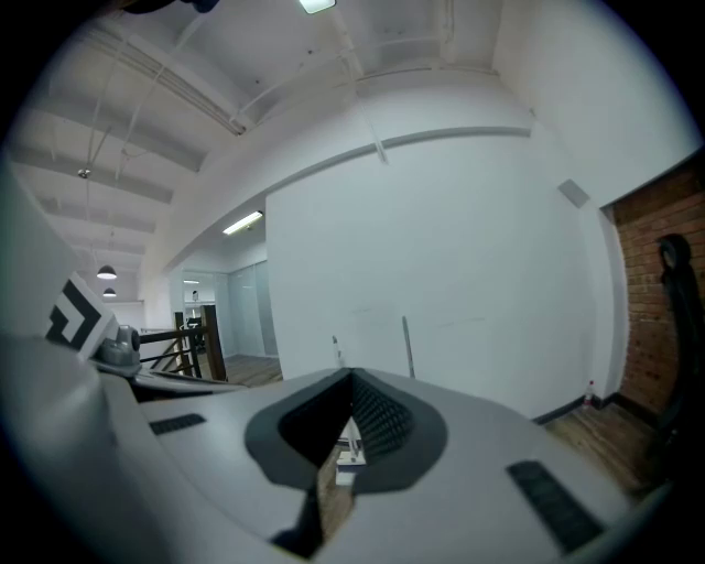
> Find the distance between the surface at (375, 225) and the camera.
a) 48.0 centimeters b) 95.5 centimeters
b) 95.5 centimeters
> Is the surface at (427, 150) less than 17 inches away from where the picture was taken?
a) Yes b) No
b) No
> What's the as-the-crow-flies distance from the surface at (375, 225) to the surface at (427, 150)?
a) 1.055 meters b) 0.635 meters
b) 0.635 meters
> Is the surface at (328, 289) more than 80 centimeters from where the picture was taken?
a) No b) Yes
b) Yes
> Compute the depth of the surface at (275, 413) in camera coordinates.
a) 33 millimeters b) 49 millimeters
b) 49 millimeters
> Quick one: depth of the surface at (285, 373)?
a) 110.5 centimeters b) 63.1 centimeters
a) 110.5 centimeters
